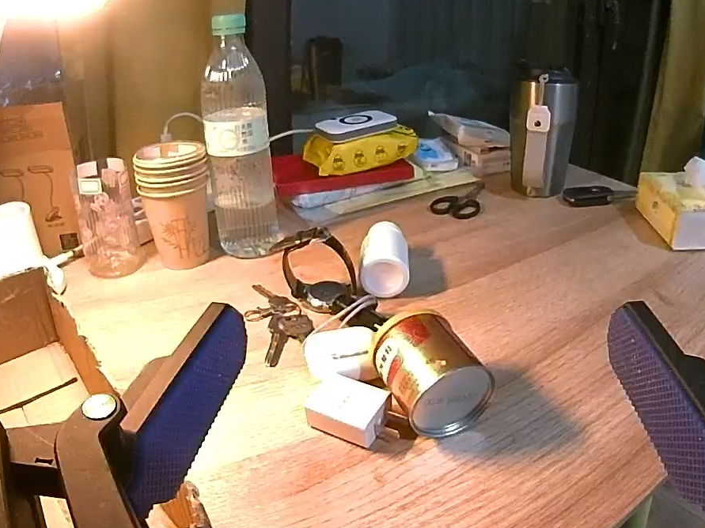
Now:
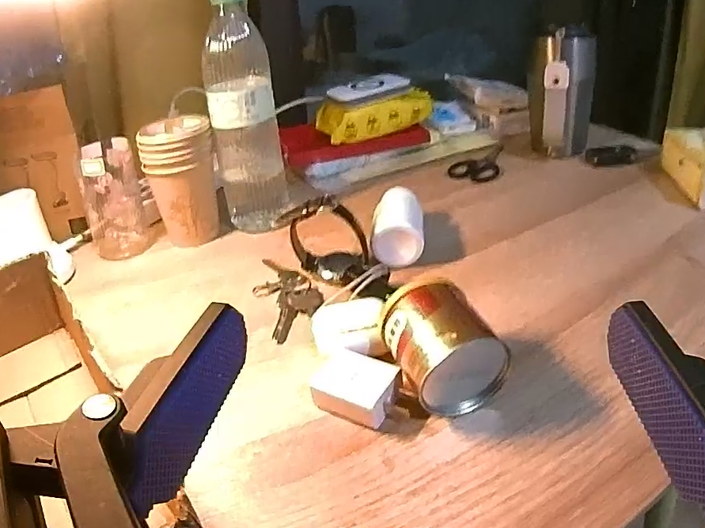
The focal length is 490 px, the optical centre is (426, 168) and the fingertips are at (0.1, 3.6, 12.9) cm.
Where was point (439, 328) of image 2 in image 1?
[429, 356]
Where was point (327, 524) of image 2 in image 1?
out of view
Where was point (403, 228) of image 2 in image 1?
[390, 261]
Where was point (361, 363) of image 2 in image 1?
[352, 387]
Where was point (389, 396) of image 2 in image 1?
[380, 418]
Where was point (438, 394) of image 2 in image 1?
[427, 416]
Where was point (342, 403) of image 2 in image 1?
[335, 423]
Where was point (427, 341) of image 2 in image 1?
[417, 368]
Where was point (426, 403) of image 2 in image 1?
[416, 425]
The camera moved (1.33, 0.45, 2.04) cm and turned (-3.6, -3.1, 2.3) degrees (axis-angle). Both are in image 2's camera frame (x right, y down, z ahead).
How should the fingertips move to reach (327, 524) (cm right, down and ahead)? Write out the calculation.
Same point in image 1: out of view, so can't triangulate
Depth by eye ≈ 18.0 cm
Right of the camera ≈ -4.6 cm
Down from the camera ≈ 16.6 cm
Offset = (right, down, depth) - fingertips = (-4.6, 16.6, 18.0) - (0.1, 3.6, 12.9) = (-4.7, 13.0, 5.1) cm
If I closed now, would that point be between the fingertips? no
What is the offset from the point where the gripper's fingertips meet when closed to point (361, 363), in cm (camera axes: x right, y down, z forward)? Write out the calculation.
Same point in image 1: (352, 387)
Lens distortion: large, but it mostly cancels out here
Corrected for the turn = (352, 387) rotated by (3.6, 3.1, -2.3) degrees = (388, 352)
Disparity in x = 388 - 361 = 27 px
Pixels from centre = 388 - 426 = -38 px
Depth = (focal length * move right - pixels from centre * move ahead) / disparity = (490 * 1.33 - (-38) * 2.04) / 27 = (651.7 - (-77.52)) / 27 = 729.22 / 27 = 27.0 cm
Right of the camera ≈ -3.8 cm
Down from the camera ≈ 11.5 cm
Offset = (right, down, depth) - fingertips = (-3.8, 11.5, 27.0) - (0.1, 3.6, 12.9) = (-3.9, 7.9, 14.1) cm
If I closed now, would that point be between the fingertips? no
